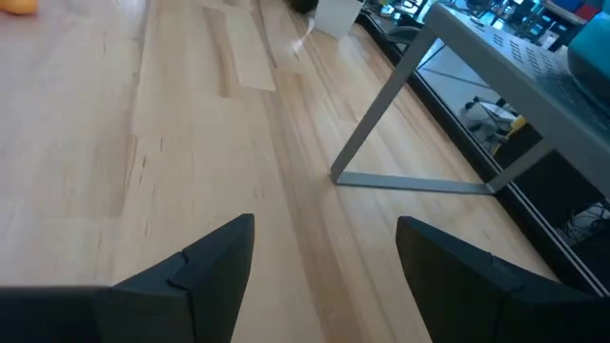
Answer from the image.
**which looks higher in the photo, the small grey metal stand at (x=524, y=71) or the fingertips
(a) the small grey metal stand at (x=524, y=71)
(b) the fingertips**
a

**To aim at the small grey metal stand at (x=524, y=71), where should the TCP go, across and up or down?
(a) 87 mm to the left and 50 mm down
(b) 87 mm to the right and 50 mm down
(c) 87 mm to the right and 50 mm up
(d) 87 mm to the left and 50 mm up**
c

